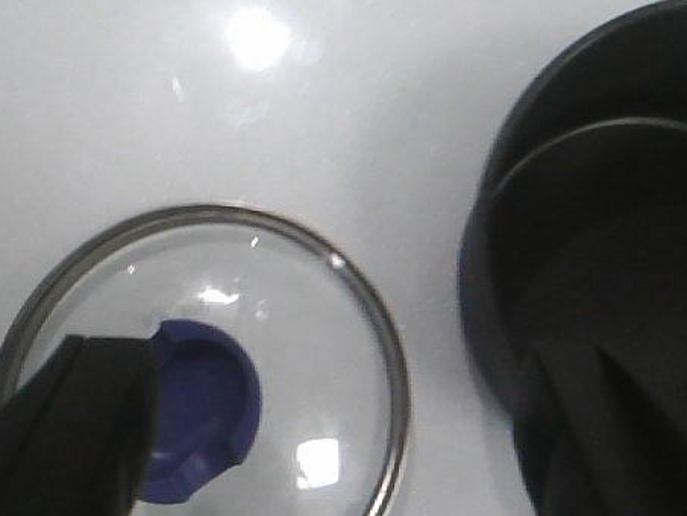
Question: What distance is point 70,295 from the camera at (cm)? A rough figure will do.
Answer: 32

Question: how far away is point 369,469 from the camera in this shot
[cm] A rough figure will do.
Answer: 31

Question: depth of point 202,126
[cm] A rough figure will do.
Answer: 34

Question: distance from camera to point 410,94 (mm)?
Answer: 336

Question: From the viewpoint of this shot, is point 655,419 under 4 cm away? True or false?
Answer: false

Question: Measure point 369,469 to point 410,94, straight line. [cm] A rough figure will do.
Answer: 16

